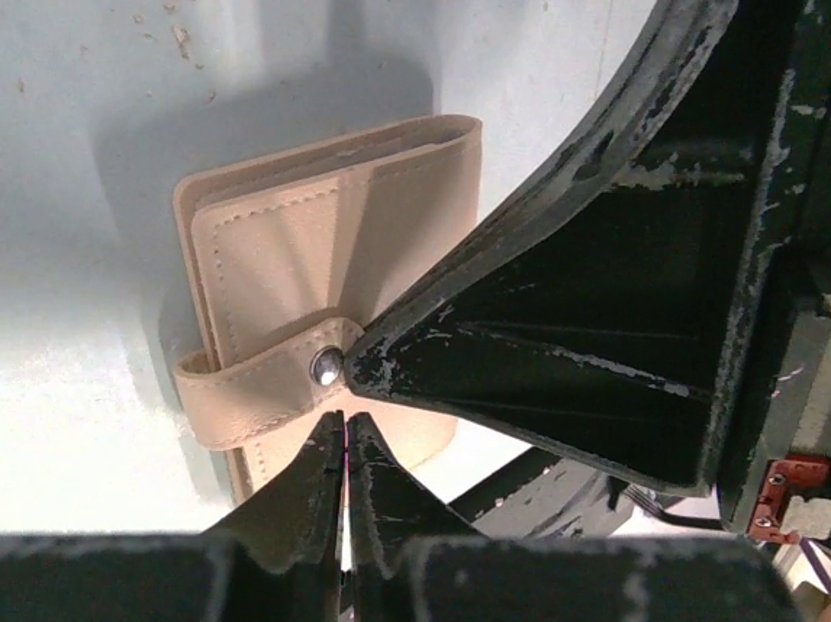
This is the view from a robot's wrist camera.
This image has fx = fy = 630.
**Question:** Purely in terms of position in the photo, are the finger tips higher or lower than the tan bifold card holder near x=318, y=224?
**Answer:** The finger tips are lower in the photo.

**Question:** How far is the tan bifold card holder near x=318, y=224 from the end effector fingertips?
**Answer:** It measures 49 millimeters.

